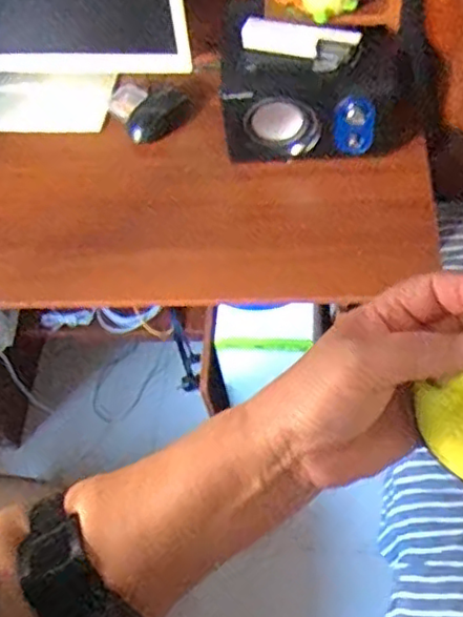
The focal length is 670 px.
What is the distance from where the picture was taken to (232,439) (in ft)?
1.160

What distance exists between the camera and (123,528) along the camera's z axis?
361 millimetres

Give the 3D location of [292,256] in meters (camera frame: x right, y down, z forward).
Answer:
(0.087, -0.074, 0.956)

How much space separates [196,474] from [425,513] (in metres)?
0.670

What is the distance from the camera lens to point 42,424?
160.7cm

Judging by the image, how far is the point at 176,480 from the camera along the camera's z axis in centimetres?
36.2

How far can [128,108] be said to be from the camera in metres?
1.042

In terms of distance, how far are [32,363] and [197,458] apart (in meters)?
1.194

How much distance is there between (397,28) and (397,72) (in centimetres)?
5.8

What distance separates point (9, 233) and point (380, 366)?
2.513ft

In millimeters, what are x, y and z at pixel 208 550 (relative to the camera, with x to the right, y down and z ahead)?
(-12, 125, 357)

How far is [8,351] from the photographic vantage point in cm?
140.5

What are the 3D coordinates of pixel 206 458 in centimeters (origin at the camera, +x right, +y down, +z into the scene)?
(-1.3, 7.9, 35.8)

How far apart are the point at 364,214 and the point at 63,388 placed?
2.996 ft

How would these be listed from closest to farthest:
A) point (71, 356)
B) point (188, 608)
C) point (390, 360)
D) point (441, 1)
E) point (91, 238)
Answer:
1. point (390, 360)
2. point (441, 1)
3. point (91, 238)
4. point (188, 608)
5. point (71, 356)

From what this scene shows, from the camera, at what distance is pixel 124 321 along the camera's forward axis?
131.0 cm

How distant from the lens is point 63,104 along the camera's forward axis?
1165mm

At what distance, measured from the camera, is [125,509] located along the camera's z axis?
36.6 centimetres

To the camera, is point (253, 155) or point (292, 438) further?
point (253, 155)

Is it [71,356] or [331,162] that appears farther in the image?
[71,356]

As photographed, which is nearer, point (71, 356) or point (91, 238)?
point (91, 238)

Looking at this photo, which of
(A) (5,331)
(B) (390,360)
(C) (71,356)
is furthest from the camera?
(C) (71,356)

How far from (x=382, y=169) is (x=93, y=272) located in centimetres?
43.8
